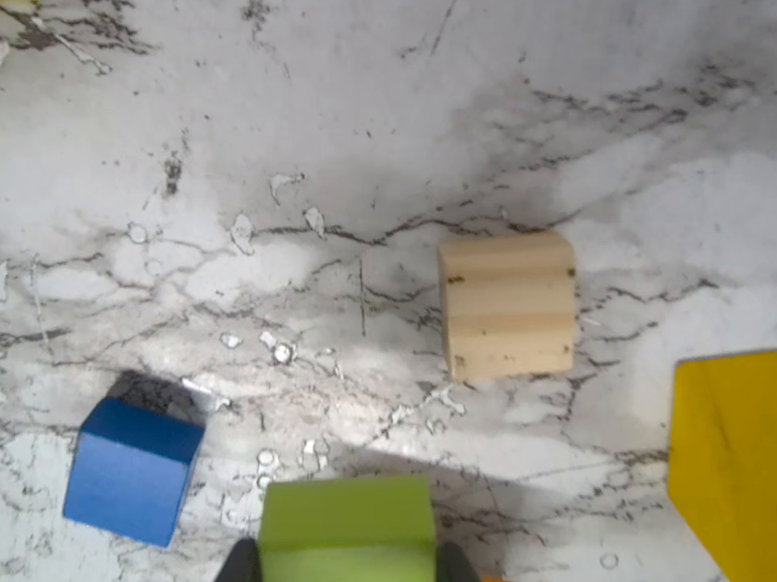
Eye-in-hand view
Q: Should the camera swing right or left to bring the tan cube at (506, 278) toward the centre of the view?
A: right
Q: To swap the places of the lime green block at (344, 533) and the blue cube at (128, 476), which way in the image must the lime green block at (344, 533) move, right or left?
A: left
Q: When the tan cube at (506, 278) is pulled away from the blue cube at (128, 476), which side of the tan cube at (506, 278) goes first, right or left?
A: right
